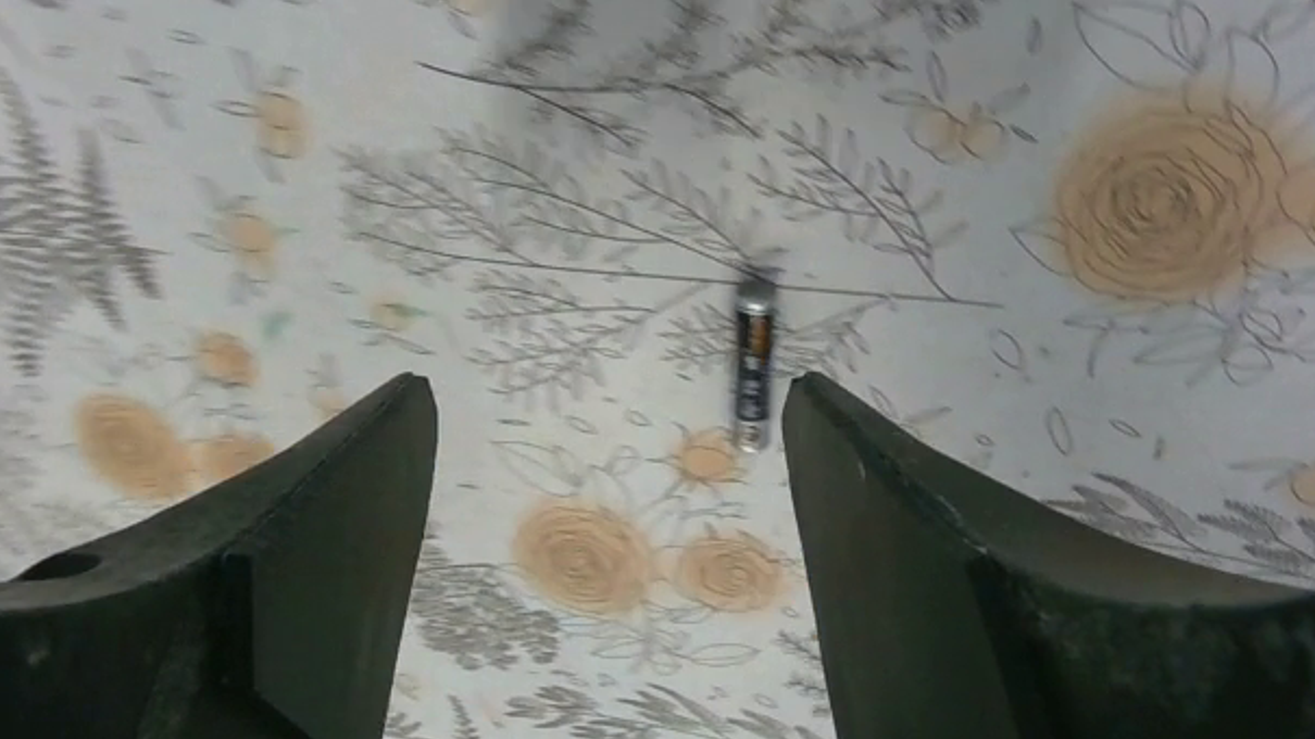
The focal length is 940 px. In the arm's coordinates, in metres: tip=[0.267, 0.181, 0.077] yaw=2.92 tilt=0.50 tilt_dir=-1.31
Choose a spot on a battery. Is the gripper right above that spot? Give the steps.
Battery: pixel (755, 303)
Spot straight below the gripper: (690, 224)
Gap right in the picture ~ 0.015 m
Gap up in the picture ~ -0.018 m
Picture right, in the arm's axes = (cos(yaw), sin(yaw)) = (cos(2.92), sin(2.92)) = (-0.976, 0.220)
Picture up, in the arm's axes = (-sin(yaw), cos(yaw)) = (-0.220, -0.976)
Move = gap right * picture right + gap up * picture up = 0.015 * (-0.976, 0.220) + (-0.018) * (-0.220, -0.976) = (-0.011, 0.021) m
Goal = tip + move = (0.267, 0.181) + (-0.011, 0.021) = (0.256, 0.202) m
Length of the move = sqrt((-0.011)**2 + 0.021**2) = 0.024 m
Lined up (within 0.02 m)? 0.024 >= 0.02, so no
